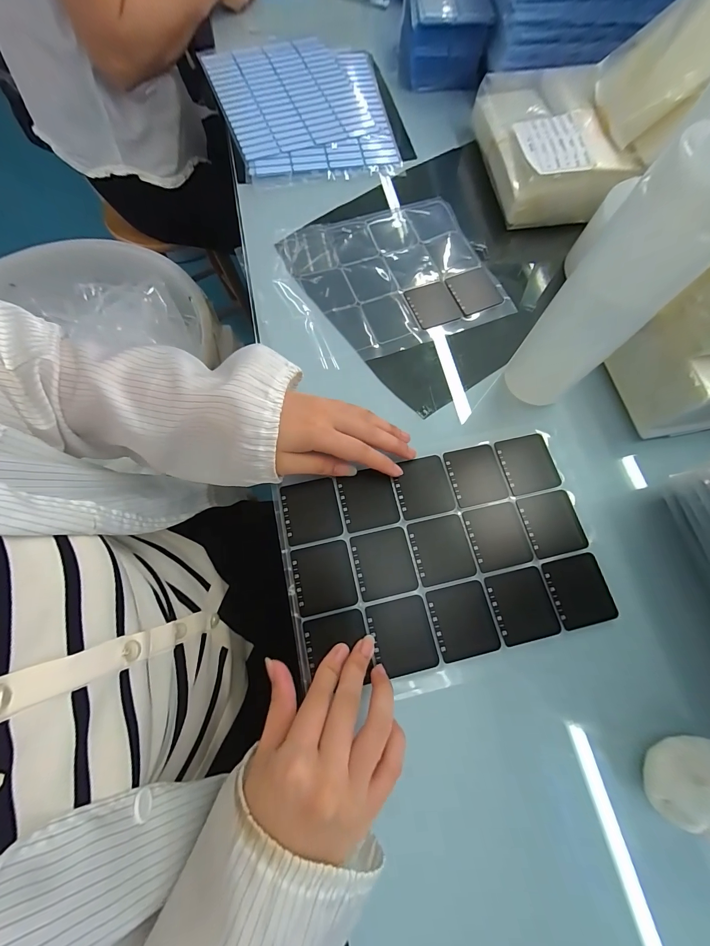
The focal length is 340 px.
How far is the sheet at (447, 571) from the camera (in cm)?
29.9
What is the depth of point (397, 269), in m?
0.392
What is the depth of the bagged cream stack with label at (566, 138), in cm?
42.7
